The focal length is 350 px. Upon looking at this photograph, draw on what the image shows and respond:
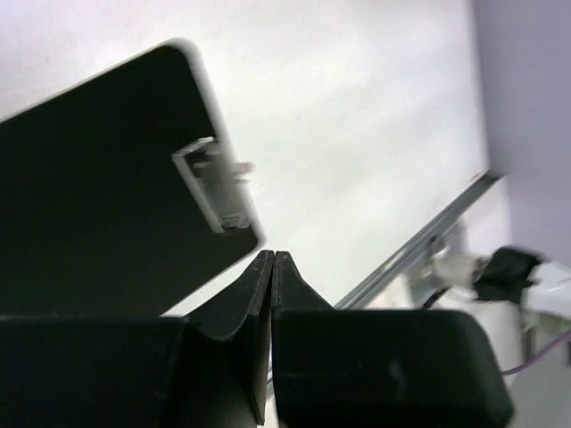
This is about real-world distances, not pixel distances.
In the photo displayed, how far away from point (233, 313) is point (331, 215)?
41.4 centimetres

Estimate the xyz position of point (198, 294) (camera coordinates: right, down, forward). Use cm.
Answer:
(-9.7, 8.3, 37.7)

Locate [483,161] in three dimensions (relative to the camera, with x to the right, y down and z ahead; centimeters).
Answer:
(42.4, -12.3, 75.2)

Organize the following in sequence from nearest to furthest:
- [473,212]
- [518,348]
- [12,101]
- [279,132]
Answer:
[12,101] → [279,132] → [473,212] → [518,348]

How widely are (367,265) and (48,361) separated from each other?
542mm

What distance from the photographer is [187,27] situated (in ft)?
1.102

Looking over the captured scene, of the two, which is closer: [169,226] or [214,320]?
[214,320]

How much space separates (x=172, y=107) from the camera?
33.1 cm

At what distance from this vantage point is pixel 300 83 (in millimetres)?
426

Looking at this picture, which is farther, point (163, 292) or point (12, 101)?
point (163, 292)

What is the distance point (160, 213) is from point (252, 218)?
0.119 meters

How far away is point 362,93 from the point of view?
1.626 feet

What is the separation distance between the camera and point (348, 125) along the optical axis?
48.6 centimetres

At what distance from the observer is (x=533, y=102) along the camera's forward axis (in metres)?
0.662

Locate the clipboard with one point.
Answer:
(99, 178)

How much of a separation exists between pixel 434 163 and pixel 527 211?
1.030ft

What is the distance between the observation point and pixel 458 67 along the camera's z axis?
64.2 centimetres

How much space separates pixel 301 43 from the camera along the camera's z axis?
0.420 meters
